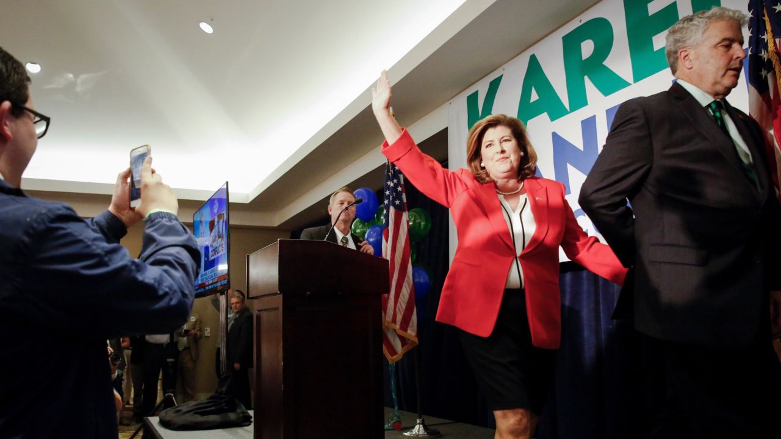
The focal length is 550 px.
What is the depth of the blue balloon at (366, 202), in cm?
438.3
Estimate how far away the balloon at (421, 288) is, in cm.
413.7
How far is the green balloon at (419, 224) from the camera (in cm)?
428.5
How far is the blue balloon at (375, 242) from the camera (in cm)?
425.8
